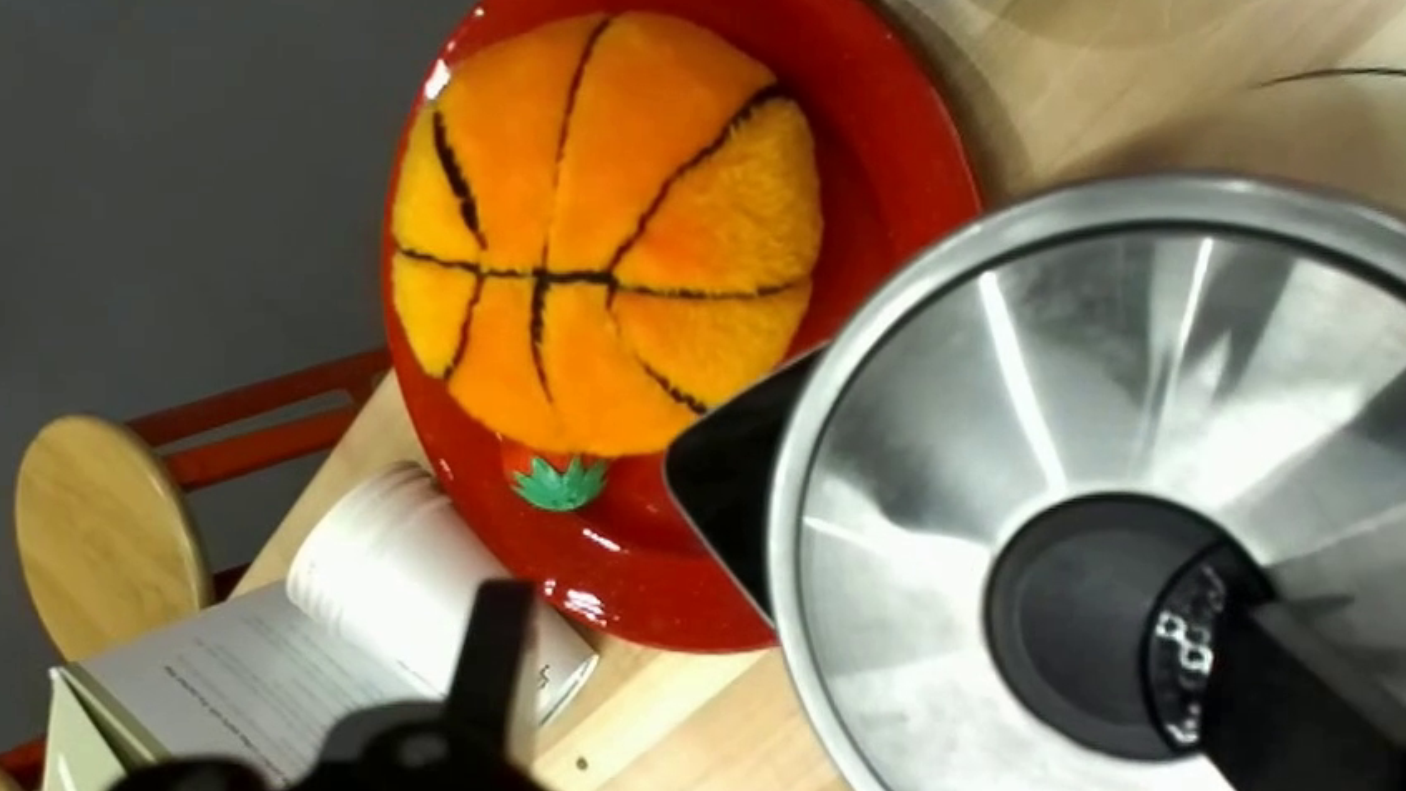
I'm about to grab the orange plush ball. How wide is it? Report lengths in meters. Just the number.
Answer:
0.134
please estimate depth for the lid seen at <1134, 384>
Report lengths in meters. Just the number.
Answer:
0.167
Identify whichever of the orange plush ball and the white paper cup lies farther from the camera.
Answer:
white paper cup
